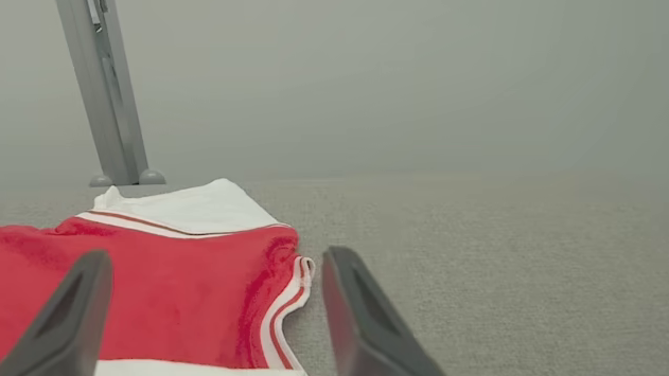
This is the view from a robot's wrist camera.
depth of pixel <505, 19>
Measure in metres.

Looking through the camera, pixel <505, 19> is about 0.670 metres away.

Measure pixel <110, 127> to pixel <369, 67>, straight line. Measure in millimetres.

The estimated distance from pixel <369, 67> to pixel <110, 127> is 361 millimetres.

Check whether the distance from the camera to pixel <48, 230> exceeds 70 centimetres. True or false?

false

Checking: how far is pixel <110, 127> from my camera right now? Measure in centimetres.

In this image, the depth of pixel <110, 127> is roughly 70.6 centimetres.

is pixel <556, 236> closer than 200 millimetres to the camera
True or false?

false

